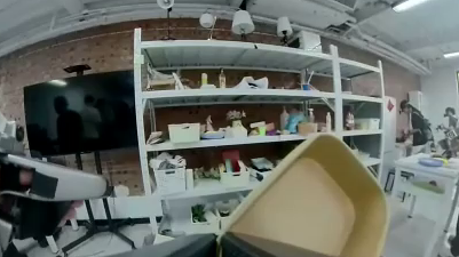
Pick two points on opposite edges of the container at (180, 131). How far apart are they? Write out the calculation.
Actual size ~ 23.2 cm
Opposite edges: (169, 133), (199, 133)
Size in pixels = 199 - 169 = 30 px
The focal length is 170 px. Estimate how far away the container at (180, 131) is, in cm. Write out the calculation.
Distance = focal length * actual size / size in pixels = 170 * 23.2 / 30 = 131.5 cm
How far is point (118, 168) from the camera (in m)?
1.928
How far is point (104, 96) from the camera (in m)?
1.385
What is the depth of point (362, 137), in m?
2.287
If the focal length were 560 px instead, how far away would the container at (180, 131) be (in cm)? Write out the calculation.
Distance = focal length * actual size / size in pixels = 560 * 23.2 / 30 = 433.1 cm
